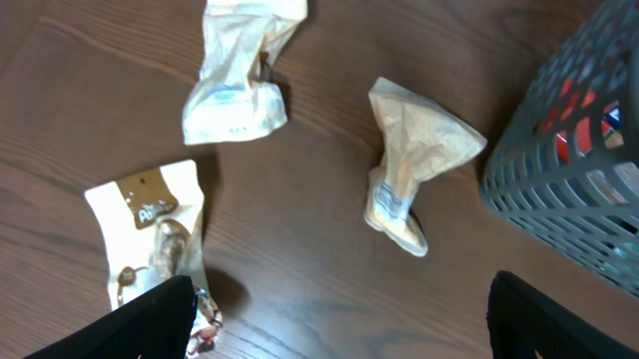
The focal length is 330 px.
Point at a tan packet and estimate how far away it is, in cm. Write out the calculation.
Position in the image: (145, 204)
Endpoints: (108, 278), (202, 256)
Size in pixels = √((202 − 108)² + (278 − 256)²) = 97 px
Real size ≈ 11.6 cm
Depth = focal length × real size / size in pixels = 330 × 11.6 / 97 = 39.5 cm
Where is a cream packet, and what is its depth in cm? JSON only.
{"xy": [234, 108], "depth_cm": 37.4}
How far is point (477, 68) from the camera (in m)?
0.438
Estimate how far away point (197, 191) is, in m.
0.362
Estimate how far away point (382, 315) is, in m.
0.381
